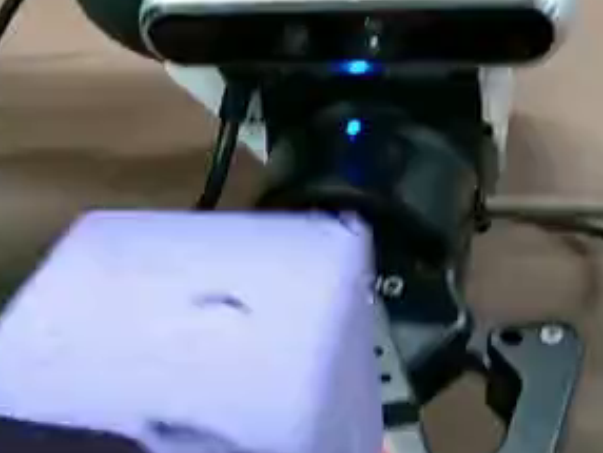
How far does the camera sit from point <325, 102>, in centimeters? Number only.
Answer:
27
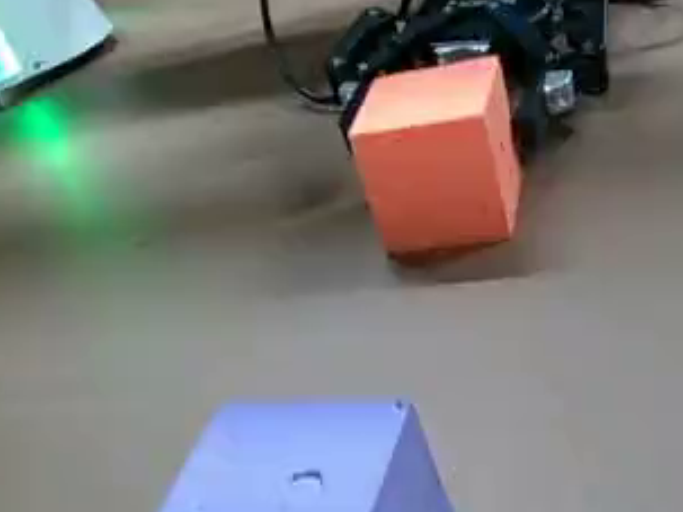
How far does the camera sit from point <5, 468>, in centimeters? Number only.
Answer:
36
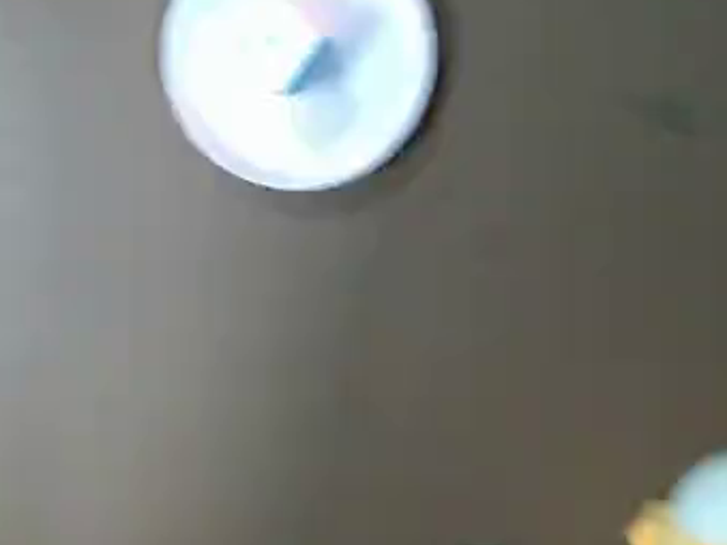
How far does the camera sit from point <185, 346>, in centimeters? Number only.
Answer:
63
